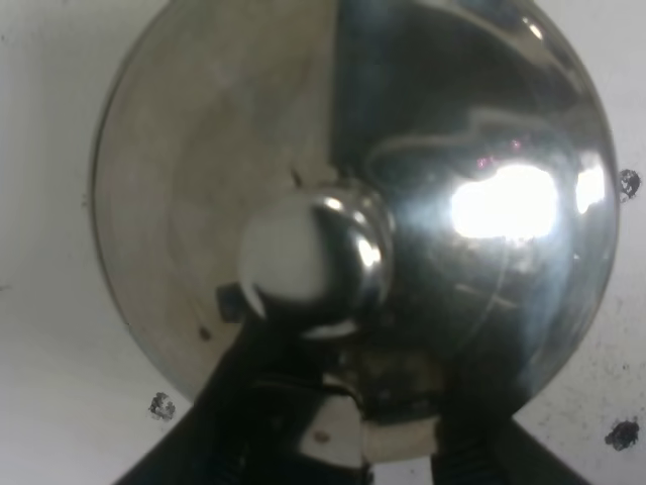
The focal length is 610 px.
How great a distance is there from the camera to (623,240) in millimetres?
165

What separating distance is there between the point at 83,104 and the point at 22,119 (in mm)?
21

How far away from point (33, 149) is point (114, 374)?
0.076 meters

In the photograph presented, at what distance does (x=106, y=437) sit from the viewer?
0.692ft

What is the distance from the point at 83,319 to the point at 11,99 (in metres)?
0.071

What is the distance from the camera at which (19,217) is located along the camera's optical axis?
0.642 ft

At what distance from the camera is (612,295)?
16.9cm

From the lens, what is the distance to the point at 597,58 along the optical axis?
15.5 centimetres

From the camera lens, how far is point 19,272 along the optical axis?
201mm

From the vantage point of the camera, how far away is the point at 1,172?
19.3 centimetres

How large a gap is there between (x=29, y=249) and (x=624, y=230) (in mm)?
177

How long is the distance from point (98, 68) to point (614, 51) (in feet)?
0.460

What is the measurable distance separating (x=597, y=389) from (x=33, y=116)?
18.4 centimetres

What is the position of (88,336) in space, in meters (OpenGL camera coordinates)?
(-0.079, -0.029, -0.202)

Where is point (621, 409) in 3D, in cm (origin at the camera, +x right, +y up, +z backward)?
(8.4, -4.6, -17.6)

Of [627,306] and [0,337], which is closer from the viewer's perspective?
[627,306]

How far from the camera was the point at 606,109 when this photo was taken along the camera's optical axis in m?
0.158

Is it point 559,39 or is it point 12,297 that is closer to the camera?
point 559,39

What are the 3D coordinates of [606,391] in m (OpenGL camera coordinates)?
(0.079, -0.041, -0.176)

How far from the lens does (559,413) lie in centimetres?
18.0
